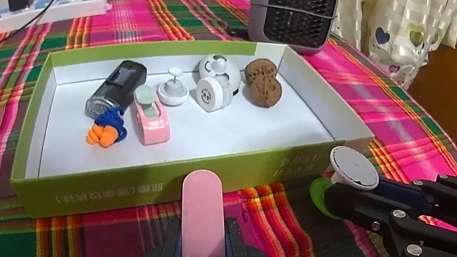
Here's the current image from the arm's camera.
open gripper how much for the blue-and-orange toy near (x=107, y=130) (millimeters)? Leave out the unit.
29
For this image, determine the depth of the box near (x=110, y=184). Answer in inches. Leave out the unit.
5.1
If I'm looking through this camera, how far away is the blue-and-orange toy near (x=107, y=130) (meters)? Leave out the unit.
0.174
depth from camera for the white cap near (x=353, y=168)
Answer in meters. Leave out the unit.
0.134
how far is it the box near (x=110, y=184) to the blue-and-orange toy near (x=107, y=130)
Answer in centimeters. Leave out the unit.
5.6
